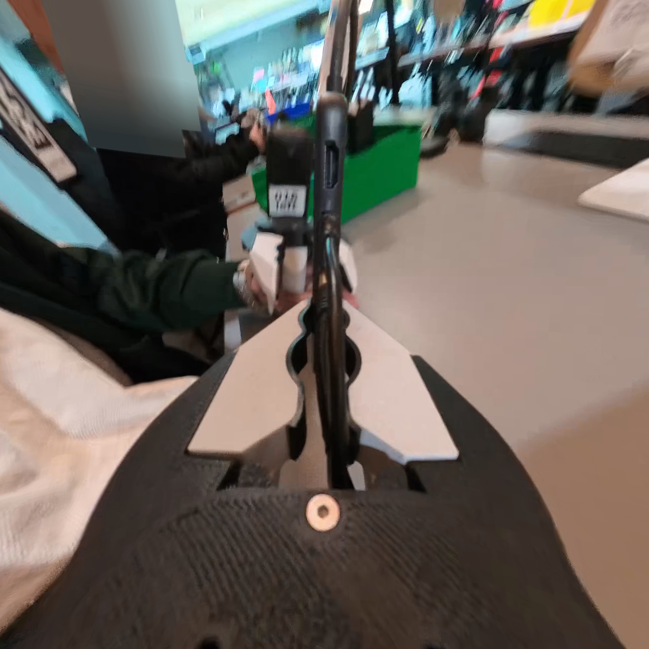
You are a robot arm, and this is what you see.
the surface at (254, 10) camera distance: 4.335 m
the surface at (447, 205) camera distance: 0.459 m
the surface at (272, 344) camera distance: 0.098 m
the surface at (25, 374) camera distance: 0.218 m
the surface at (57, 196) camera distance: 3.463 m
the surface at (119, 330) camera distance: 0.328 m
